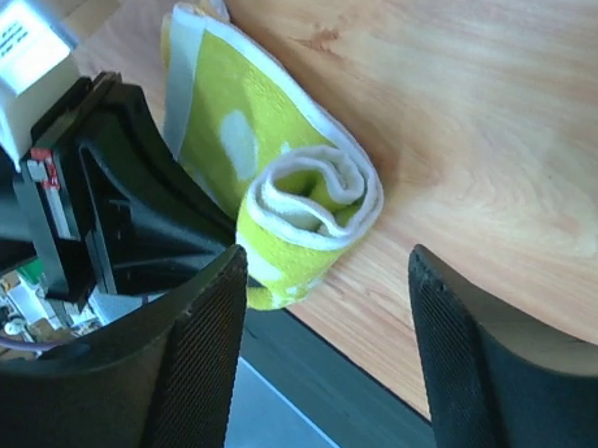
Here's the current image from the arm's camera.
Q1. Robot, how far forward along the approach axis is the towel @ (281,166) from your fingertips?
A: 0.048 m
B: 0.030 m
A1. A

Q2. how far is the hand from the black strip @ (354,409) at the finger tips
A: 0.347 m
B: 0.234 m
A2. B

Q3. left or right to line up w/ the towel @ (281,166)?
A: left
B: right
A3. A

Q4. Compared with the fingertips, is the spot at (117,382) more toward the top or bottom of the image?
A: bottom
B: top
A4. A

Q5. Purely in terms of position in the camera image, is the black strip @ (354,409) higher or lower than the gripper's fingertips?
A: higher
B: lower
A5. B

